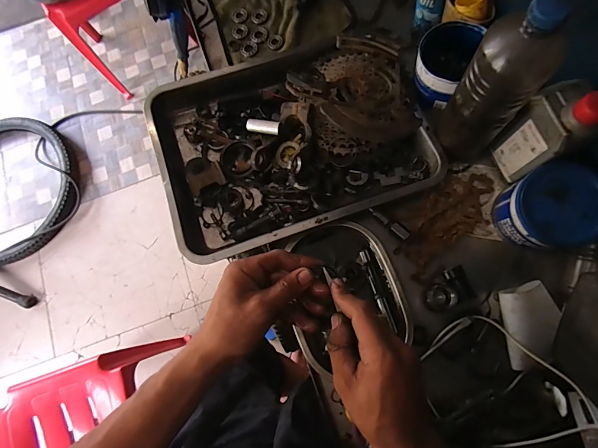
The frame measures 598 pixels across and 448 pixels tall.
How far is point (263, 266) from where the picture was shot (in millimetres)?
356

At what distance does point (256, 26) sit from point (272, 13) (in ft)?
0.129

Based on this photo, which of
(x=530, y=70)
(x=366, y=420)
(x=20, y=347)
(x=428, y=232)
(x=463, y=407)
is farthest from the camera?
(x=20, y=347)

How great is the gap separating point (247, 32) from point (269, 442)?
2.125 ft

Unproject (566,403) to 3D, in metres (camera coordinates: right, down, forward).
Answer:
(0.327, 0.220, 0.420)

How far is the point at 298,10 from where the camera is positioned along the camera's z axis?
61.1 centimetres

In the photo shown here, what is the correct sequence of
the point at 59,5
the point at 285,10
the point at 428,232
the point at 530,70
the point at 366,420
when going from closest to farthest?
the point at 366,420 < the point at 530,70 < the point at 428,232 < the point at 285,10 < the point at 59,5

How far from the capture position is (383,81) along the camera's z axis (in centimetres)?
51.7

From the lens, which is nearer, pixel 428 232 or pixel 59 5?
pixel 428 232

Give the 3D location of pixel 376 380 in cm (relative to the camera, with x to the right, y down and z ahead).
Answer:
(6.6, 13.3, 29.4)

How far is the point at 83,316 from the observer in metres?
1.438

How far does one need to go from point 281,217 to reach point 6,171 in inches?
68.37

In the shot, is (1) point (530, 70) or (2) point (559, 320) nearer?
(1) point (530, 70)

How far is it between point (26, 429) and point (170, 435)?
35.70 inches

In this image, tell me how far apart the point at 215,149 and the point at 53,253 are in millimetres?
1341

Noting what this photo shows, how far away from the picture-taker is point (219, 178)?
52.0 cm

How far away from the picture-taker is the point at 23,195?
1.585m

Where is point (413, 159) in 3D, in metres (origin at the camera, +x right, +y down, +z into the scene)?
(0.177, -0.100, 0.532)

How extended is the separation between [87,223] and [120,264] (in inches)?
10.05

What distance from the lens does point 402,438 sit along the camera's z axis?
293 millimetres

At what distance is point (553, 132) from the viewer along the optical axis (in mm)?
382

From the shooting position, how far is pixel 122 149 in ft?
5.210

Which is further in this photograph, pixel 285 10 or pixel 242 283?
pixel 285 10
